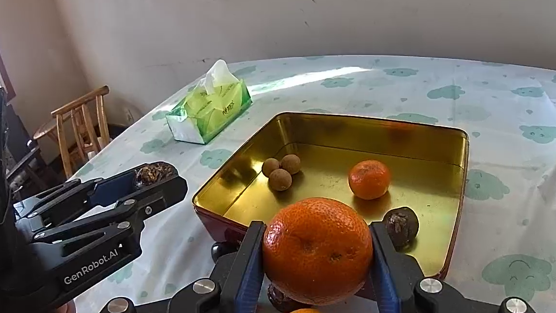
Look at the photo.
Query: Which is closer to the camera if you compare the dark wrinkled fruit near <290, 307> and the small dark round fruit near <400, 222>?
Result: the dark wrinkled fruit
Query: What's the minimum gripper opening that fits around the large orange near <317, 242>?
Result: ~39 mm
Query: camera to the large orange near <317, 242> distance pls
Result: ~97 mm
